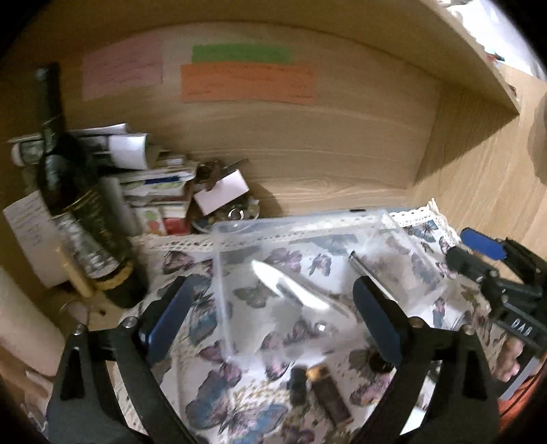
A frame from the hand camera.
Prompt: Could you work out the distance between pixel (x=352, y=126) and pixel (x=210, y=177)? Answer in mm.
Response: 265 millimeters

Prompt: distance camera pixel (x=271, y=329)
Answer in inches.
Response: 8.5 inches

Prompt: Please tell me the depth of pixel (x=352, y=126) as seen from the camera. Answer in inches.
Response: 13.3 inches

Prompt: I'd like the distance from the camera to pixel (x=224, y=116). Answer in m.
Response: 0.284 meters

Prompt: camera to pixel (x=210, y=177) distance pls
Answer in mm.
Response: 259 millimeters

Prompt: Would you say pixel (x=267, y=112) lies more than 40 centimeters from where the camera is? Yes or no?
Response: no

